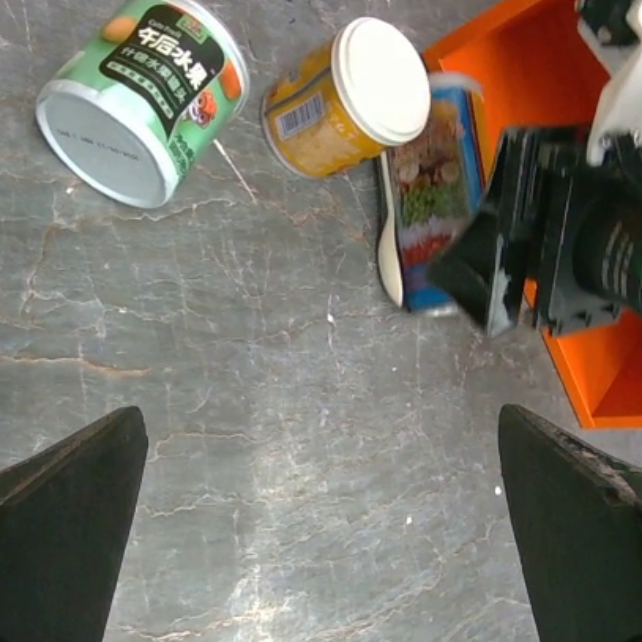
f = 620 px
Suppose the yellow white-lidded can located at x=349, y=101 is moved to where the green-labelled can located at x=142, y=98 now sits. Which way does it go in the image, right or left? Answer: Left
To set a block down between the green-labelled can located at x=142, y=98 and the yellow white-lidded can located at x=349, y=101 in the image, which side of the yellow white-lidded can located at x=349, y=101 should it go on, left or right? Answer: Left
